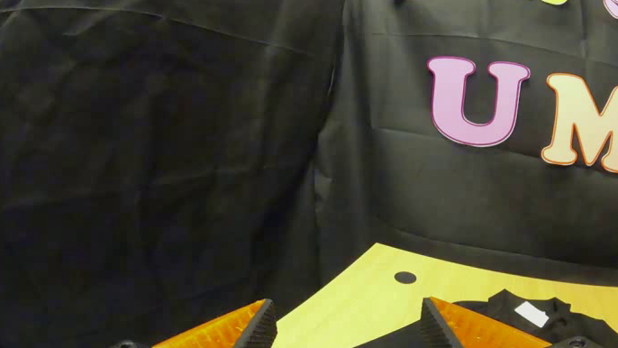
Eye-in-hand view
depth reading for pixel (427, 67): 783 mm
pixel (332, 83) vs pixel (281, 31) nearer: pixel (281, 31)
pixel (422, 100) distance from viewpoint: 807 mm
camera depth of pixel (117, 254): 429 mm
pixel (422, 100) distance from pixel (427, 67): 127 mm
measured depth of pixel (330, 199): 972 mm
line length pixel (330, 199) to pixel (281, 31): 627 mm
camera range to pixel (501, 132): 668 mm
